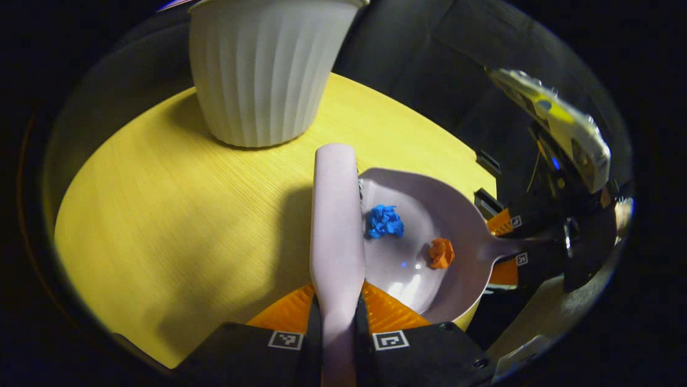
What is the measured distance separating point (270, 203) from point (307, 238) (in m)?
0.062

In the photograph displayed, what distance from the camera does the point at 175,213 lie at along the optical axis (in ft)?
0.551

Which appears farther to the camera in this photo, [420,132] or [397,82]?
[397,82]

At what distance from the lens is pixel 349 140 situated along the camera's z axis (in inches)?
11.99

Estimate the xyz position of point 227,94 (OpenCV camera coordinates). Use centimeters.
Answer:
(-12.2, -12.0, 15.7)

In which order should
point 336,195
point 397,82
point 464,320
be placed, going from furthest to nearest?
1. point 397,82
2. point 464,320
3. point 336,195

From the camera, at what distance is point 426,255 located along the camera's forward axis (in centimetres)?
21.7

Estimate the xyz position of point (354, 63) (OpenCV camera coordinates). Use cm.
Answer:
(5.3, -63.7, 67.6)

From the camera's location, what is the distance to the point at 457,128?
721 millimetres

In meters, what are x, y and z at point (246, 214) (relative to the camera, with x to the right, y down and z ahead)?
(-0.108, 0.026, 0.198)

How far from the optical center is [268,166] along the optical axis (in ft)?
0.784

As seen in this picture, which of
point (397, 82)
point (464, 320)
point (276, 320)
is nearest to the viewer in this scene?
point (276, 320)

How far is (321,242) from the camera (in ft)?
0.396

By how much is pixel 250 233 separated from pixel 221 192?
0.225ft

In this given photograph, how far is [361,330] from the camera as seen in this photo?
0.079 m

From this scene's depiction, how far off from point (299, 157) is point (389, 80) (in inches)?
27.67

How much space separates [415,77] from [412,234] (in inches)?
29.17

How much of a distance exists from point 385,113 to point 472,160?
247mm

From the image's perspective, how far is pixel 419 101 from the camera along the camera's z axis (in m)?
0.710

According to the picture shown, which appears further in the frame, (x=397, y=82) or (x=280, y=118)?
(x=397, y=82)

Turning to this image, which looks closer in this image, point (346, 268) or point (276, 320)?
point (276, 320)

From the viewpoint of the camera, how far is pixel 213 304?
0.446 feet
